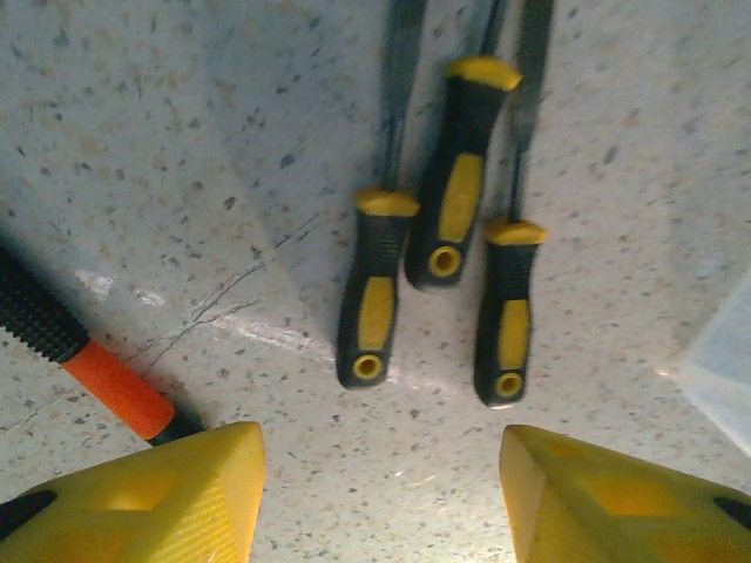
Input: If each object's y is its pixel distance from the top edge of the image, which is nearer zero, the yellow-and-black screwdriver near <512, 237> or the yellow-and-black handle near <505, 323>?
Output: the yellow-and-black screwdriver
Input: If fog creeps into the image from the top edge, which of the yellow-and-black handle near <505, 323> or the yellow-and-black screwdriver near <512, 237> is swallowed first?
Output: the yellow-and-black screwdriver
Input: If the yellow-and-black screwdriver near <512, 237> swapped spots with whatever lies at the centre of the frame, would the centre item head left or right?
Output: right
